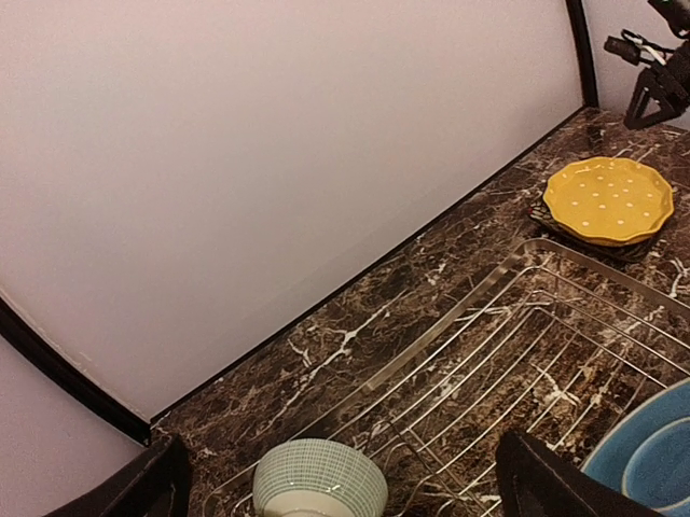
Q1. Which one is farther, camera-wise: point x=573, y=260 or point x=409, y=207?
A1. Point x=409, y=207.

Q2. What depth would a depth sensor at the camera report for point x=179, y=46? Report lengths in m.
A2. Approximately 0.365 metres.

Q3. Find the depth of point x=155, y=333. Report lengths in m.
A3. Approximately 0.494 metres.

Q4. At what distance from the camera does point x=524, y=74 appear? Report lengths in m.
A4. Approximately 0.598 metres.

Q5. I want to know how far point x=339, y=245 is from the camera. Report lengths in m.
A5. Approximately 0.569 metres.

Q6. distance camera point x=88, y=125
Report lengths in m.
A6. Approximately 0.354 metres.

